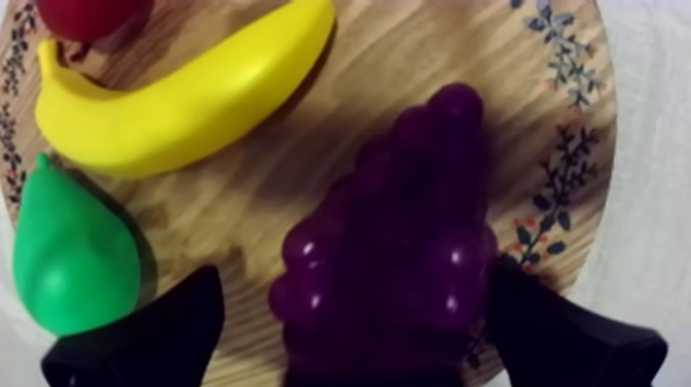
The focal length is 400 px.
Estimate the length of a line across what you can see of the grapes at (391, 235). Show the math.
Physical size ≈ 6.4 cm
Opposite edges: (288, 235), (493, 235)
Size in pixels = 493 - 288 = 205 px
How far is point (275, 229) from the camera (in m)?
0.167
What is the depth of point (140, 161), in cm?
13.0
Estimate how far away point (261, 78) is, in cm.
12.1
